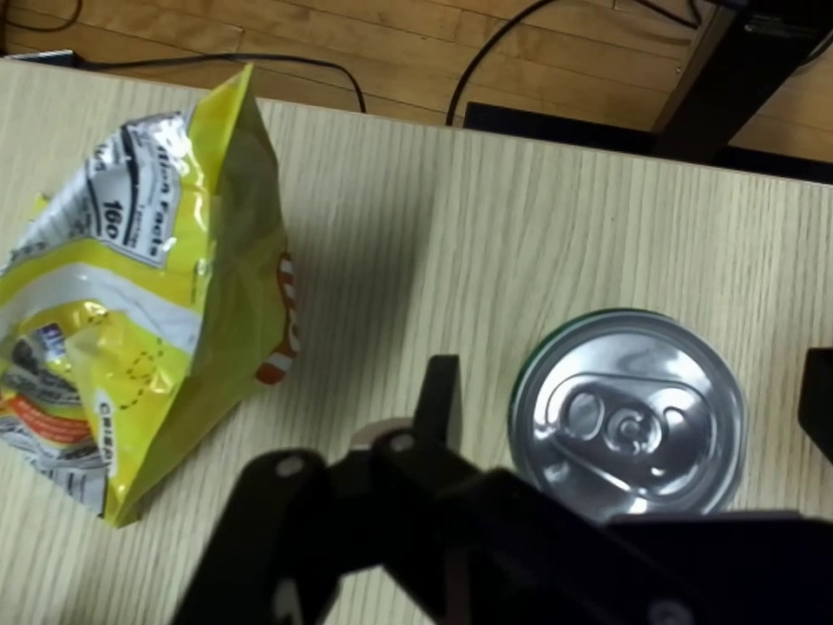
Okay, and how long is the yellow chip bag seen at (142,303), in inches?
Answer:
That's around 4.8 in.
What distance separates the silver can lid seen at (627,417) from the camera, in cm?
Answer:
Looks like 14.4 cm.
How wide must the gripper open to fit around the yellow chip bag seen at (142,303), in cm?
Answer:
8.2 cm
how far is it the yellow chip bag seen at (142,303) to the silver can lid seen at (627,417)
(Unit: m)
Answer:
Approximately 0.135 m.
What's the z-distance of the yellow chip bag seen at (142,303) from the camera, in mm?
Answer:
I'd estimate 176 mm.
